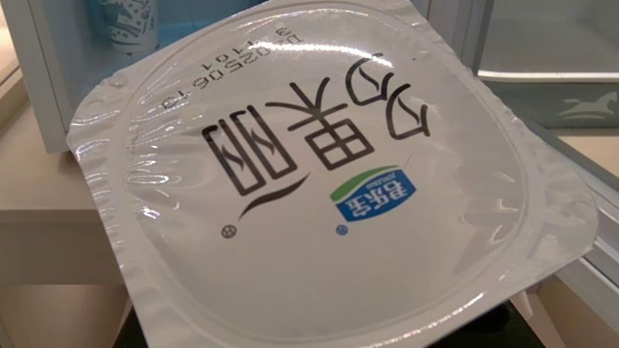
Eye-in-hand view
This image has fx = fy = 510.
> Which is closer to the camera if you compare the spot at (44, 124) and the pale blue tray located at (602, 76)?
the spot at (44, 124)
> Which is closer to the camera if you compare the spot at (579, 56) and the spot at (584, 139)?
the spot at (584, 139)
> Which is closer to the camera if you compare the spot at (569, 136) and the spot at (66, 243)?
the spot at (66, 243)
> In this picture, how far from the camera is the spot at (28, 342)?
59.0 centimetres
